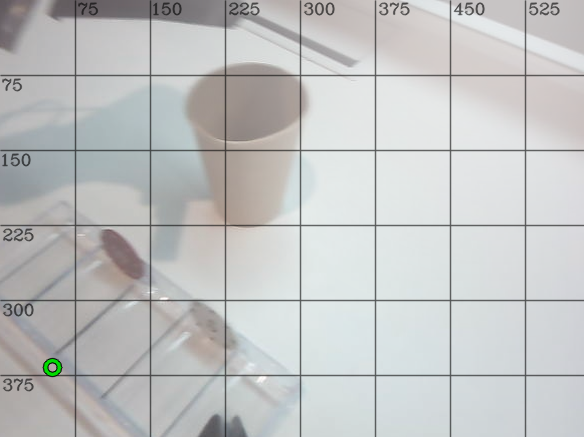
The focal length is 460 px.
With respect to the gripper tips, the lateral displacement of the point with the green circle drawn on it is 12.3 centimetres left.
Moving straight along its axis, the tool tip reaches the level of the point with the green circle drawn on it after 12.9 centimetres.
